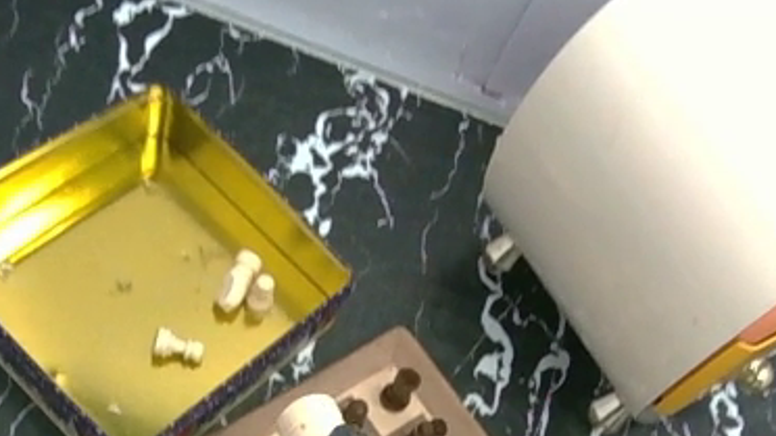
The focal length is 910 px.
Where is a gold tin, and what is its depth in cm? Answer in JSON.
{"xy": [61, 276], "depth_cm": 51.4}
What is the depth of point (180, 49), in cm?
61.6
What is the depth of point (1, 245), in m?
0.506
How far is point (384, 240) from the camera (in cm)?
59.6
